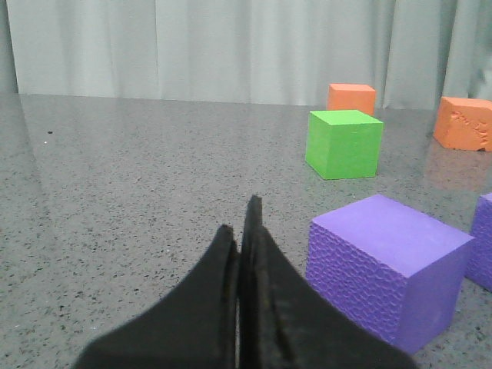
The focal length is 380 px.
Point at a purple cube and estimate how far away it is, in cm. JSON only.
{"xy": [384, 266], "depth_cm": 17.2}
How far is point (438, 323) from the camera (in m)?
0.201
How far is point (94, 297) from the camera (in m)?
0.232
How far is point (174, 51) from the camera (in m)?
0.727
